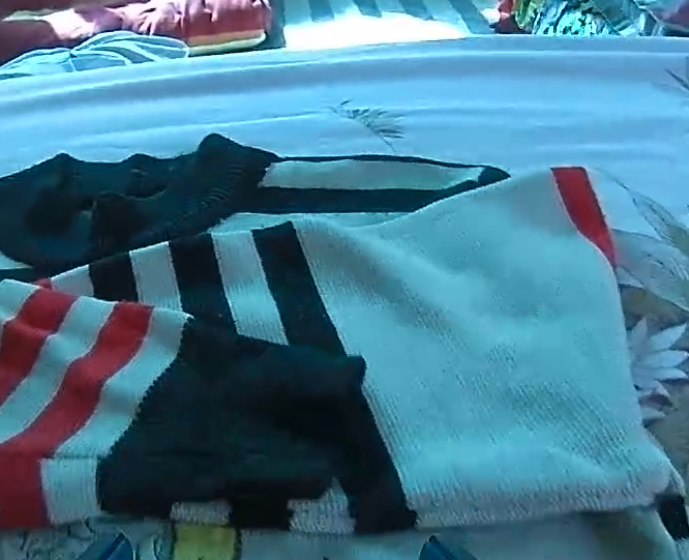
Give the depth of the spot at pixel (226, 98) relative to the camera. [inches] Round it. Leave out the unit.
20

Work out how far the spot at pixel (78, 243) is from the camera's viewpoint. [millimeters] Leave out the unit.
368

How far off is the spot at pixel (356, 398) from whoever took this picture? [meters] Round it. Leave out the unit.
0.26

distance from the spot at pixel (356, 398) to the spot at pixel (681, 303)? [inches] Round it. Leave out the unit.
6

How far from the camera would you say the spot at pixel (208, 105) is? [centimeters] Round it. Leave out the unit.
50

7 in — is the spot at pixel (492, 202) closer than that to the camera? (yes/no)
no

